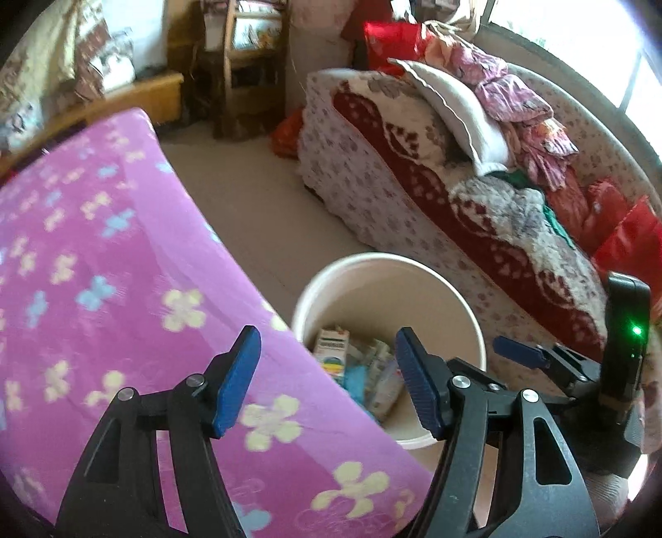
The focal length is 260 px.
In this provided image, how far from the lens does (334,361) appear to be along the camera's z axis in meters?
0.40

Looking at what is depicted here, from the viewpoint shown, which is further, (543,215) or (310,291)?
(543,215)

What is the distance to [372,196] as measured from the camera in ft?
2.32

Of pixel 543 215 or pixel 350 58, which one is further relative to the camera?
pixel 350 58

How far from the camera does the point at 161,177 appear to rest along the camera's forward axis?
0.26 m

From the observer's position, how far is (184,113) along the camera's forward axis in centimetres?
118.2

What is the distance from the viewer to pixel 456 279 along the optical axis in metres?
0.59

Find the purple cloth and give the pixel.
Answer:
(104,257)

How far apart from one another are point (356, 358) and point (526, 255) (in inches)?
16.49

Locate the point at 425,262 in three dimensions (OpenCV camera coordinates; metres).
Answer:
(0.267, -0.023, 0.659)

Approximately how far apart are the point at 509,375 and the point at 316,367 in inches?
27.93

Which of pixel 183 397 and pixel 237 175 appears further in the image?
pixel 237 175

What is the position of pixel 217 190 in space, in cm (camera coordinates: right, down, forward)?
(-44.3, -32.1, 92.7)

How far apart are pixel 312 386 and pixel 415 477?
4.14 inches

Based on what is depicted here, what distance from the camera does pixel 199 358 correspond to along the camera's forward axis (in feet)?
0.51

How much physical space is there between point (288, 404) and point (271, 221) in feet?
2.59

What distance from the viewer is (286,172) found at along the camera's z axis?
106.7 centimetres

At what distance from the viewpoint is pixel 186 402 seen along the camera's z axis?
0.206 ft
